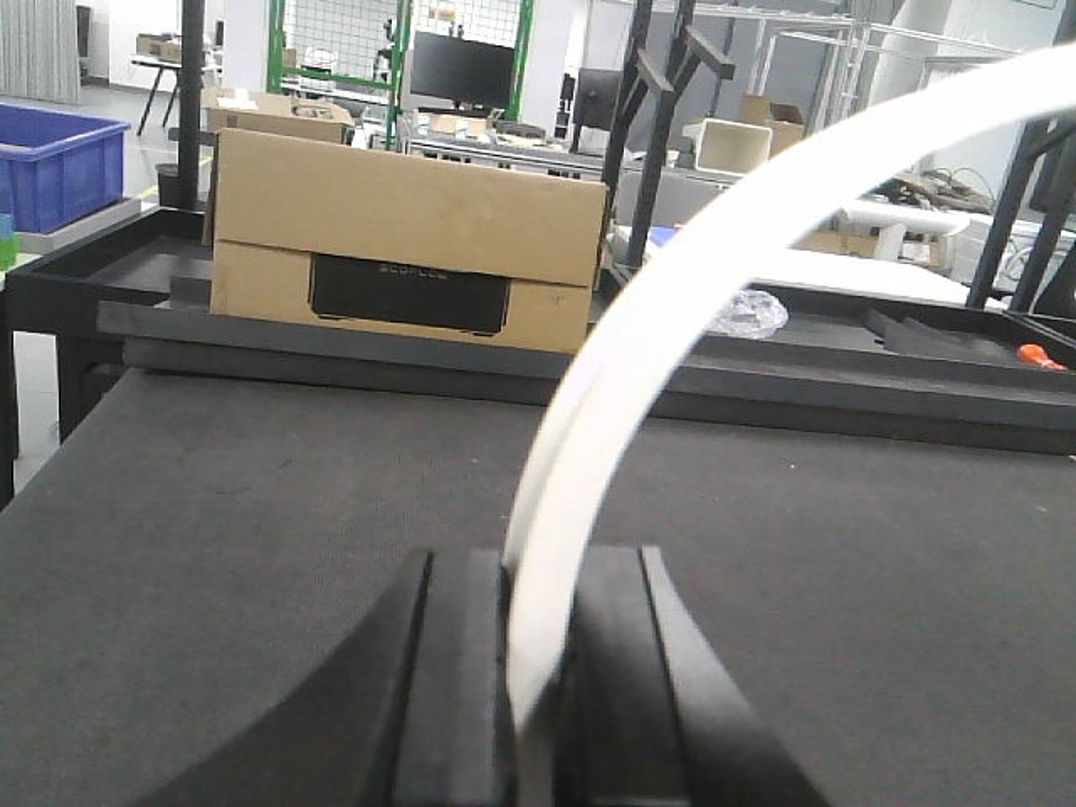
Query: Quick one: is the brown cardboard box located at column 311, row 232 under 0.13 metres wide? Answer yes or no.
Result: no
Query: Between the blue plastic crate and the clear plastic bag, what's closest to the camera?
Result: the blue plastic crate
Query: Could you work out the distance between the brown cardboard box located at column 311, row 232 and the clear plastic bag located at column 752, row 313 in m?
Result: 1.061 metres
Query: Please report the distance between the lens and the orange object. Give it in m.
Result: 1.695 metres
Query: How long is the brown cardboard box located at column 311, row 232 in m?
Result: 0.449 metres
